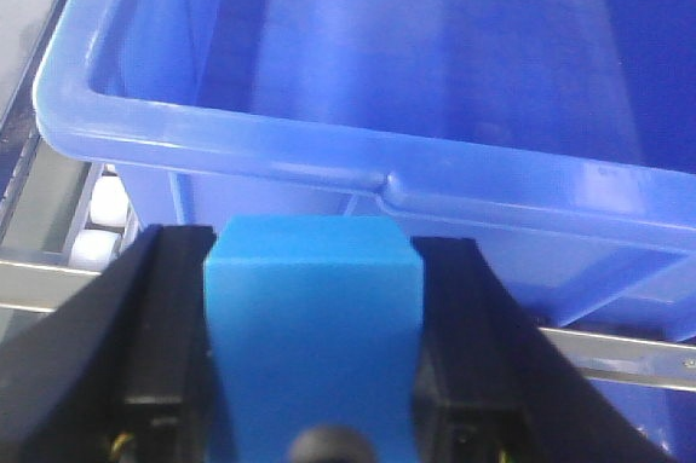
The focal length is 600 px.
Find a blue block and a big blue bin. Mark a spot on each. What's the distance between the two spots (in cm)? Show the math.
Blue block: at (311, 330), depth ~ 9.4 cm
Big blue bin: at (285, 143), depth ~ 18.9 cm
Difference in the image plane ~ 3.2 cm
Depth difference = 18.9 - 9.4 = 9.5 cm
Straight-line distance = sqrt(difference in the image plane**2 + depth difference**2) = sqrt(3.2**2 + 9.5**2) = 10.0 cm
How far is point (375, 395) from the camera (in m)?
0.097
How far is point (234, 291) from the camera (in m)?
0.093
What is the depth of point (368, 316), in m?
0.094
